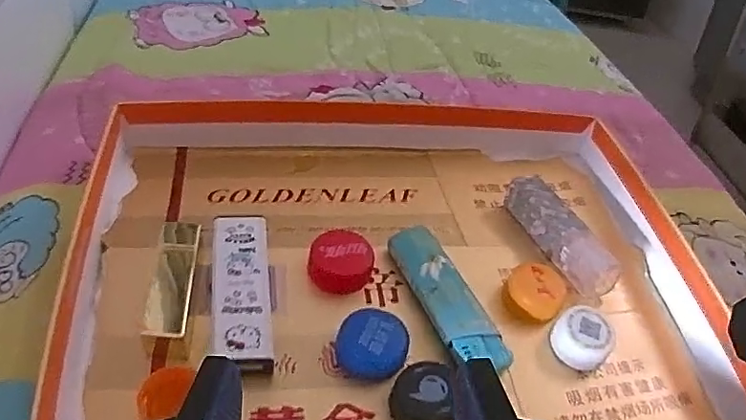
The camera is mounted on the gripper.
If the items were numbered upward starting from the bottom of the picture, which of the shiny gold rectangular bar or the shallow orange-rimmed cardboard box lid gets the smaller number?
the shiny gold rectangular bar
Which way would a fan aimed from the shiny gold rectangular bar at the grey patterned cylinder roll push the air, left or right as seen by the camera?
right
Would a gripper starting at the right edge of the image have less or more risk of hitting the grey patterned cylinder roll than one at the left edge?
more
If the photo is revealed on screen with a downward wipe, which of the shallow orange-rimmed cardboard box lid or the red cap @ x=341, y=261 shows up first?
the shallow orange-rimmed cardboard box lid
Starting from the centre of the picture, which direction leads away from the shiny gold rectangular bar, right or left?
right
